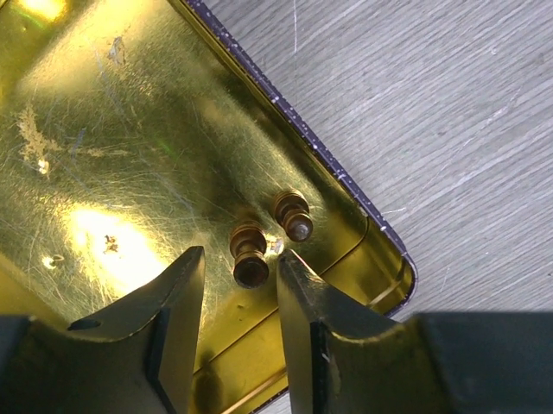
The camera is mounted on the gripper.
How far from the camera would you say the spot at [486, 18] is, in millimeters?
Approx. 155 mm
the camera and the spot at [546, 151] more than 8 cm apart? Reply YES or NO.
YES
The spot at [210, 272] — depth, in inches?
Approx. 6.9 in
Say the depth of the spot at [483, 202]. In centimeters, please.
Approx. 18.1 cm
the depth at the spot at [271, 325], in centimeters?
Approx. 17.7 cm
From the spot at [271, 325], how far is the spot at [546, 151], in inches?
Approx. 5.8 in
